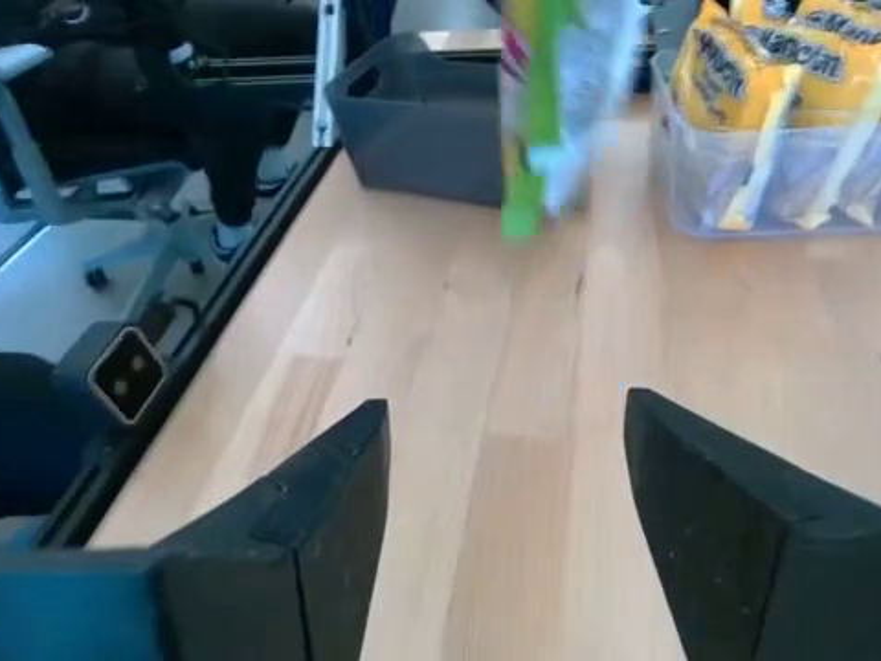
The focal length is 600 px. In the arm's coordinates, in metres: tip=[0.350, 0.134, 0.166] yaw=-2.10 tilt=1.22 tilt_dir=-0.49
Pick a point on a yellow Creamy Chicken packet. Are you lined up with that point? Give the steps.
Yellow Creamy Chicken packet: at (848, 85)
Going straight down, the gripper lands: below the image
Offset right in the image ≈ 0.219 m
Offset up in the image ≈ 0.277 m
Image right, in the arm's axes = (cos(yaw), sin(yaw)) = (cos(-2.10), sin(-2.10)) = (-0.505, -0.863)
Image up, in the arm's axes = (-sin(yaw), cos(yaw)) = (0.863, -0.505)
Move = offset right × image right + offset up × image up = 0.219 × (-0.505, -0.863) + 0.277 × (0.863, -0.505) = (0.128, -0.329) m
Target = tip + move = (0.350, 0.134) + (0.128, -0.329) = (0.478, -0.195) m
Distance to move = √(0.128² + (-0.329)²) = 0.353 m
Lined up (within 0.02 m)? 0.353 ≥ 0.02, so no
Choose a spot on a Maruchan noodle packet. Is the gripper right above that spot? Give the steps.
Maruchan noodle packet: at (733, 89)
Going straight down, the gripper lands: below the image
Offset right in the image ≈ 0.160 m
Offset up in the image ≈ 0.293 m
Image right, in the arm's axes = (cos(yaw), sin(yaw)) = (cos(-2.10), sin(-2.10)) = (-0.505, -0.863)
Image up, in the arm's axes = (-sin(yaw), cos(yaw)) = (0.863, -0.505)
Move = offset right × image right + offset up × image up = 0.160 × (-0.505, -0.863) + 0.293 × (0.863, -0.505) = (0.172, -0.286) m
Target = tip + move = (0.350, 0.134) + (0.172, -0.286) = (0.522, -0.152) m
Distance to move = √(0.172² + (-0.286)²) = 0.334 m
Lined up (within 0.02 m)? 0.334 ≥ 0.02, so no
